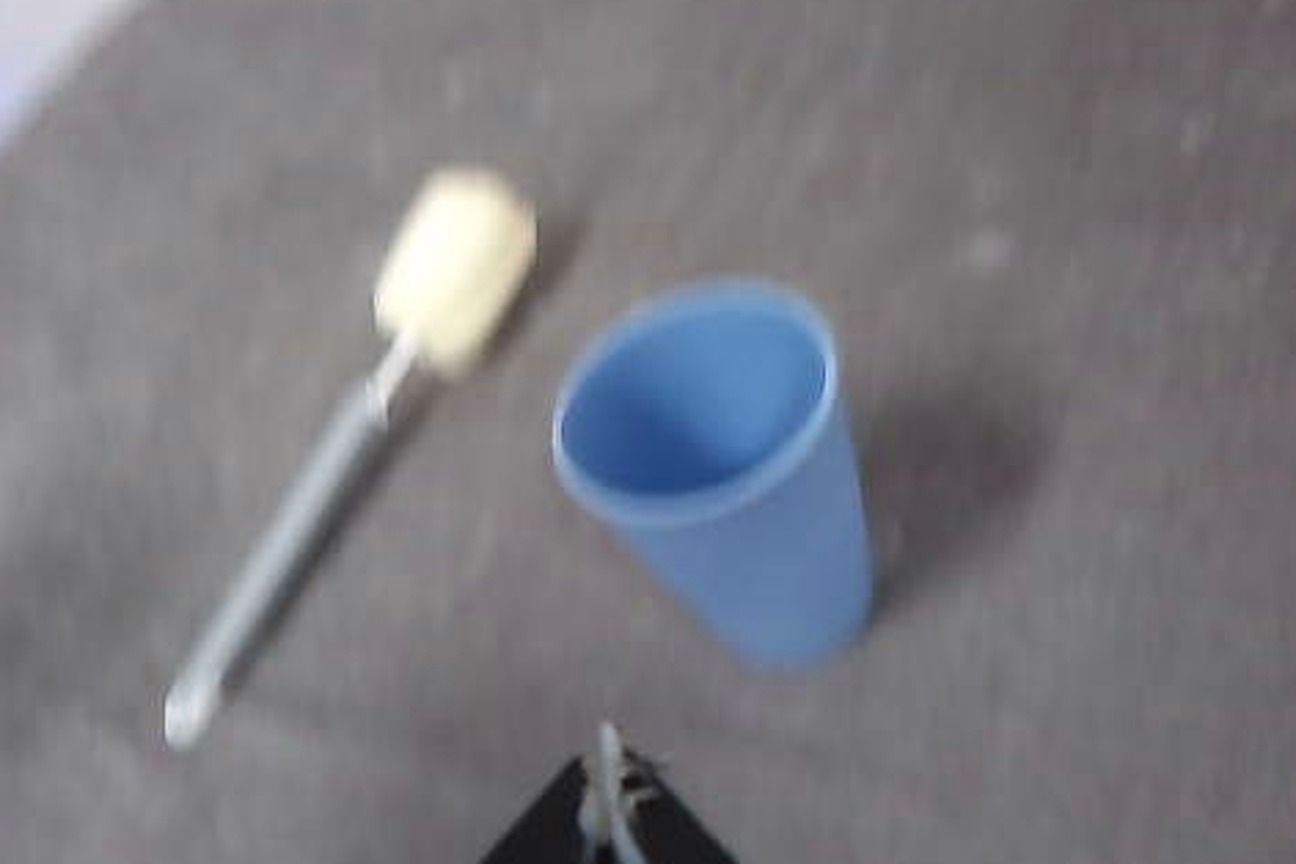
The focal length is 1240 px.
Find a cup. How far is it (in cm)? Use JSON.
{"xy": [700, 436], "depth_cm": 39.7}
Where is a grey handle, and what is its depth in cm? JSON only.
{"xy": [356, 430], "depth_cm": 54.0}
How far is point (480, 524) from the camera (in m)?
0.501
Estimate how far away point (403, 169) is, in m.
0.677
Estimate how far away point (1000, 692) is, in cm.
37.9
